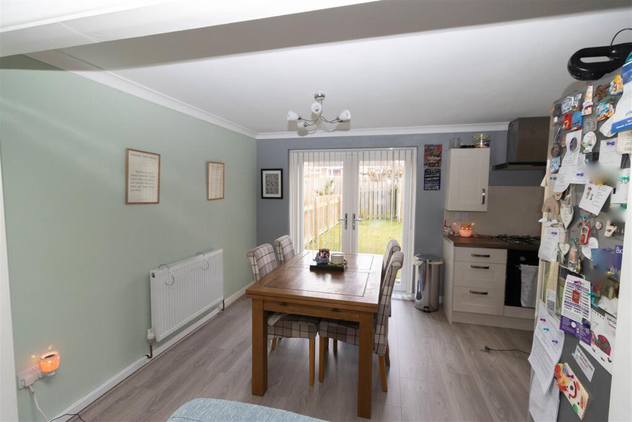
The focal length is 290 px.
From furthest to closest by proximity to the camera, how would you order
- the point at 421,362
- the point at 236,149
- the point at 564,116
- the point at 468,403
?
1. the point at 236,149
2. the point at 421,362
3. the point at 468,403
4. the point at 564,116

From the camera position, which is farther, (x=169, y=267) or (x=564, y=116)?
(x=169, y=267)

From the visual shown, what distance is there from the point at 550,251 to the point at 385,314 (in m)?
1.11

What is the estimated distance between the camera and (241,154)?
401 cm

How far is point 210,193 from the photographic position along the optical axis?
132 inches

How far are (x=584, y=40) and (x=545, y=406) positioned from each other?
74.6 inches

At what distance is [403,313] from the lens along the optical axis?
11.9 feet

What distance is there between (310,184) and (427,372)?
2812 millimetres

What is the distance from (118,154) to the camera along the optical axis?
2.24 metres

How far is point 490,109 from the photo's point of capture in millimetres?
2998

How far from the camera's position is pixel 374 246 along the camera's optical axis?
4.26 metres

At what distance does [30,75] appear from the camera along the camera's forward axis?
1.68 m

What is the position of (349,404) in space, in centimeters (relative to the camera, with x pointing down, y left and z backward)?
(139, -24, -211)

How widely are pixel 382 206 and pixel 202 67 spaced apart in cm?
291

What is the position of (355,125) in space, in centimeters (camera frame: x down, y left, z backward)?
(-110, -51, -378)

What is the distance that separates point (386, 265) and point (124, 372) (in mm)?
2328

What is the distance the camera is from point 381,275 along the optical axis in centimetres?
251

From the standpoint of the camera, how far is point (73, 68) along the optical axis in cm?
189

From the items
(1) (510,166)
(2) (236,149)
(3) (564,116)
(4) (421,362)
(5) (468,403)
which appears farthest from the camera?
(2) (236,149)

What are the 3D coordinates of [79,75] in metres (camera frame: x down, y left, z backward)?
(-0.91, 1.58, -1.95)

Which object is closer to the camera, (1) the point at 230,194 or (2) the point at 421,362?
(2) the point at 421,362

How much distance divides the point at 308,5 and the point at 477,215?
12.0ft

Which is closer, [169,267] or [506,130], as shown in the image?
[169,267]
